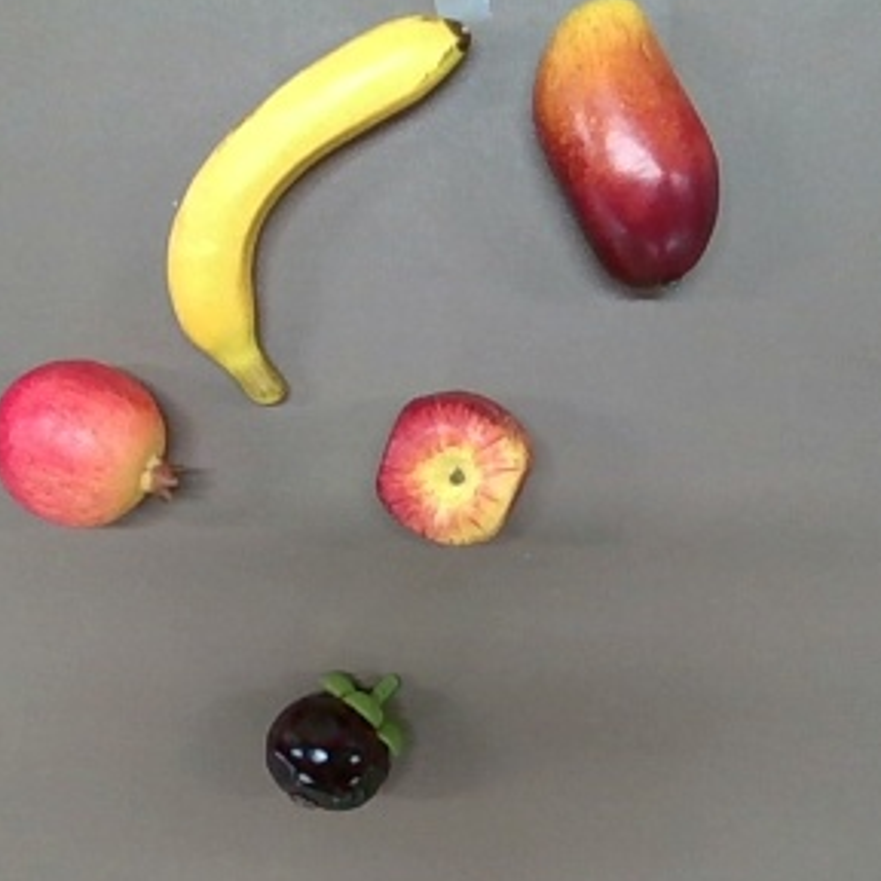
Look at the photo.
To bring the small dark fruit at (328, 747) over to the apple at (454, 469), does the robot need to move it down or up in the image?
Up.

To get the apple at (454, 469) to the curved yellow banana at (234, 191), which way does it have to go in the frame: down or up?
Up.

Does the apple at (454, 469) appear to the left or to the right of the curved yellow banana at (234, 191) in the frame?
Right.

